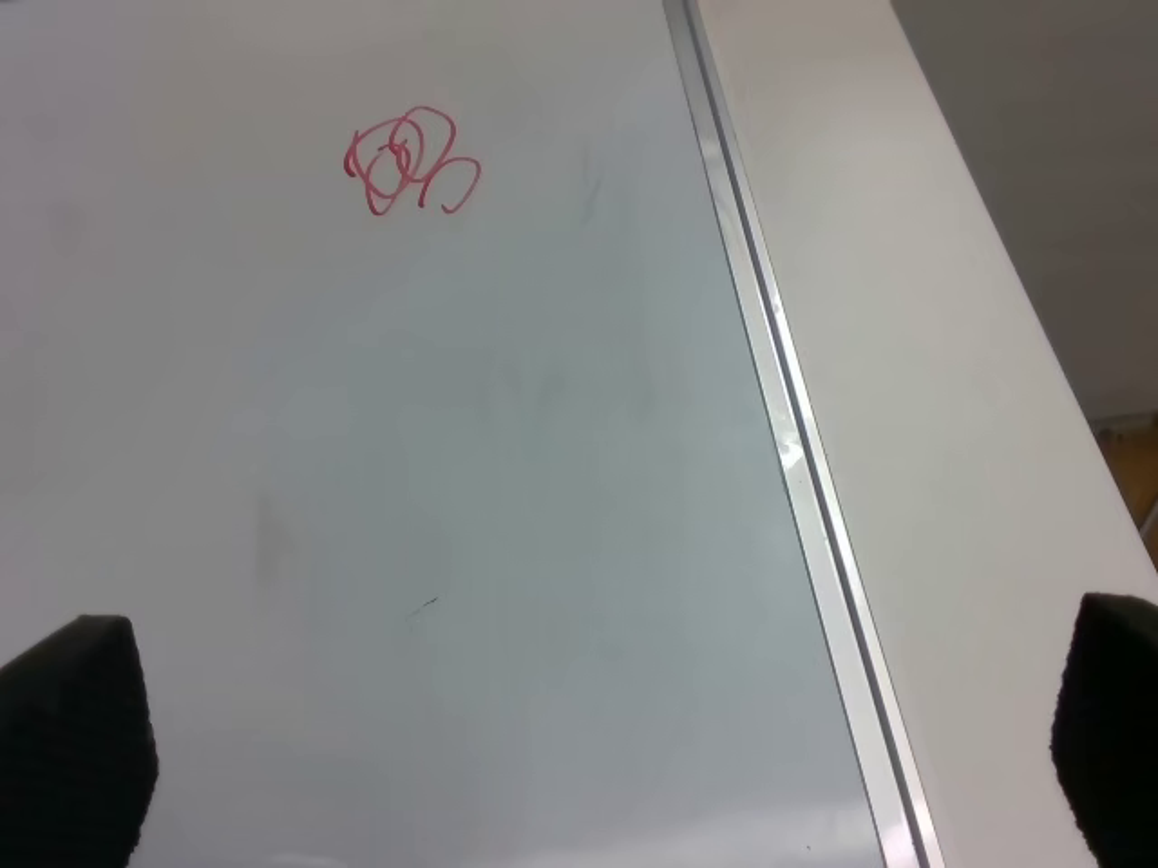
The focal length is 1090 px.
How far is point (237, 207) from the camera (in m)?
0.556
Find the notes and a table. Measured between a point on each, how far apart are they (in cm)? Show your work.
Notes: at (411, 161), depth ≈ 57.4 cm
Table: at (903, 362), depth ≈ 47.8 cm
Gap across the image ≈ 25.5 cm
Depth gap = 57.4 - 47.8 = 9.6 cm
Distance = √(gap across the image² + depth gap²) = √(25.5² + 9.6²) = 27.2 cm
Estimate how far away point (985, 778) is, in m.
0.367
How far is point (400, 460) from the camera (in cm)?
45.4
